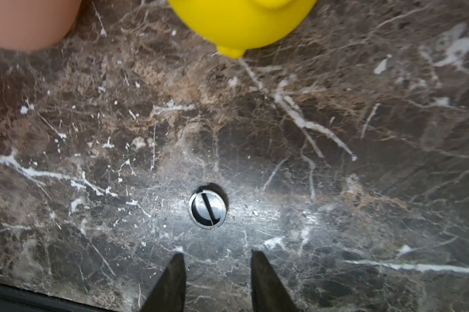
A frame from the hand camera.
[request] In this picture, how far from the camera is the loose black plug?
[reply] 19.4 cm.
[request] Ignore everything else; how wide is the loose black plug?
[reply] 4.0 cm.
